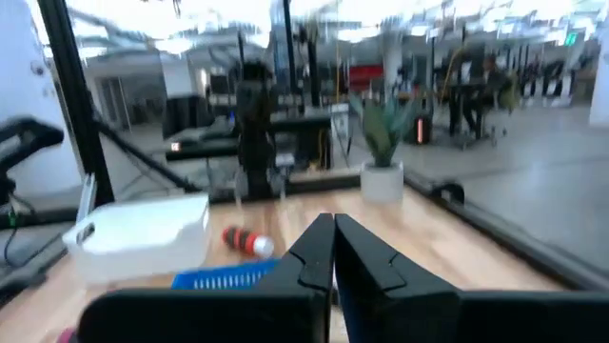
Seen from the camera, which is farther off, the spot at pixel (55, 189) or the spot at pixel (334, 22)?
the spot at pixel (334, 22)

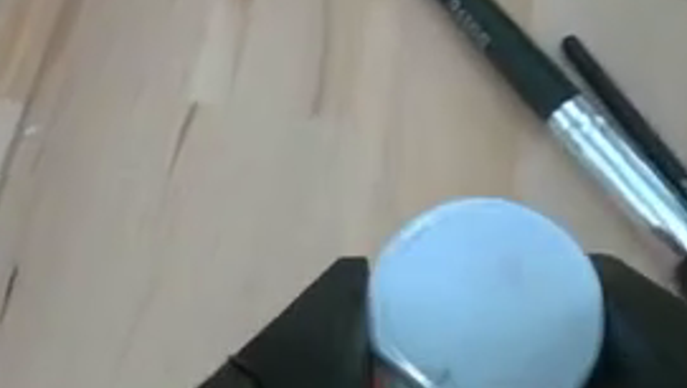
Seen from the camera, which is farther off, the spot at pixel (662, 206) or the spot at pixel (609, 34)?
the spot at pixel (609, 34)

